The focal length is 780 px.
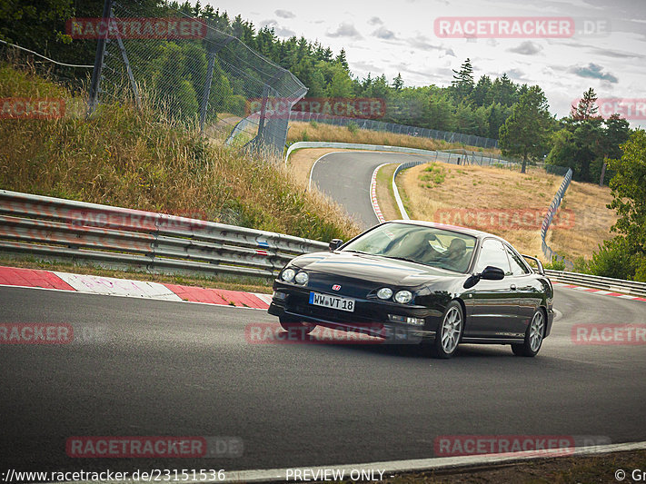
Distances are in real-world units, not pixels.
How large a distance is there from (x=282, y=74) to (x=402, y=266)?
419 inches

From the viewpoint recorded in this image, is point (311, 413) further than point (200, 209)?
No

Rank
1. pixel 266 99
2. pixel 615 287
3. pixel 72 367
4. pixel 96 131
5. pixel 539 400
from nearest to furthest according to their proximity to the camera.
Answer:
pixel 72 367
pixel 539 400
pixel 96 131
pixel 266 99
pixel 615 287

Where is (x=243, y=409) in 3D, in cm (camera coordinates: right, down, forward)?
(-53, 112, 523)

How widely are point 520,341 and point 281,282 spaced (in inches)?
146

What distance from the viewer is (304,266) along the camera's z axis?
8582 mm

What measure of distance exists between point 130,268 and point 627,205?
50880mm

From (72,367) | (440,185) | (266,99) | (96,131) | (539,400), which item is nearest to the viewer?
(72,367)

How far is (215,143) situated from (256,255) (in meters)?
3.76

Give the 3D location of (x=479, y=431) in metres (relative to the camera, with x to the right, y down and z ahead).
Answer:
(1.13, 1.37, 5.61)

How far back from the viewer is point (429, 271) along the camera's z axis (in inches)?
346

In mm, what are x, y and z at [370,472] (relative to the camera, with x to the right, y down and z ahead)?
(255, 1245, 4207)

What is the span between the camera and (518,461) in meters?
4.97

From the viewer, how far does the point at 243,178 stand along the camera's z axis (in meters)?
16.6

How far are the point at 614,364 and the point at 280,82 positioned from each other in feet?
34.8

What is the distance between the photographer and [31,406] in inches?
182

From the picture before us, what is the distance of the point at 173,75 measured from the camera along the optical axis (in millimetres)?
15525

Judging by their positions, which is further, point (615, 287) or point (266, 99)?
point (615, 287)

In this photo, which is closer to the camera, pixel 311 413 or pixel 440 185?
pixel 311 413

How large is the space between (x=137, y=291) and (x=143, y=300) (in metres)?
0.65

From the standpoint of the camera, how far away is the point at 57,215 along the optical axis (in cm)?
1087

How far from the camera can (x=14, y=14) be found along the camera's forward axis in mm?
20819

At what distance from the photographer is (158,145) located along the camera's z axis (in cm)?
1511
